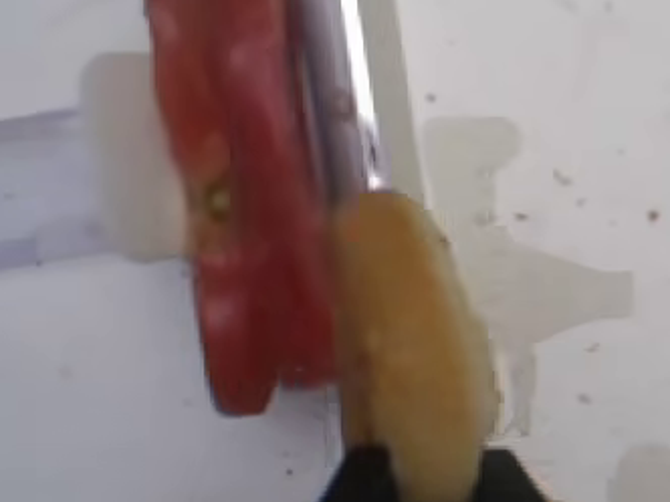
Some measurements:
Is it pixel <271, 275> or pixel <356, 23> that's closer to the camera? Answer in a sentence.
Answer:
The nearer to the camera, of pixel <271, 275> and pixel <356, 23>, is pixel <271, 275>.
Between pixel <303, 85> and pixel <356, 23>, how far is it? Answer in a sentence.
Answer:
The estimated distance from pixel <303, 85> to pixel <356, 23> is 3.3 centimetres.
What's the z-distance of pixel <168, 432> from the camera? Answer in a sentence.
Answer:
The z-distance from the camera to pixel <168, 432> is 24.9 centimetres.
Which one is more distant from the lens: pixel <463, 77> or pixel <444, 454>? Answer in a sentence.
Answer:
Of pixel <463, 77> and pixel <444, 454>, the one sitting further away is pixel <463, 77>.
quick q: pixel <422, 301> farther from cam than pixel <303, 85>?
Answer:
no
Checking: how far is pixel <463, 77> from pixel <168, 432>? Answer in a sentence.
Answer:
Measured in 3D, the distance from pixel <463, 77> to pixel <168, 432> is 11.3 centimetres.
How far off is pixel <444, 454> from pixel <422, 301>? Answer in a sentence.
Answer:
distance from pixel <422, 301> to pixel <444, 454> is roughly 1.9 centimetres
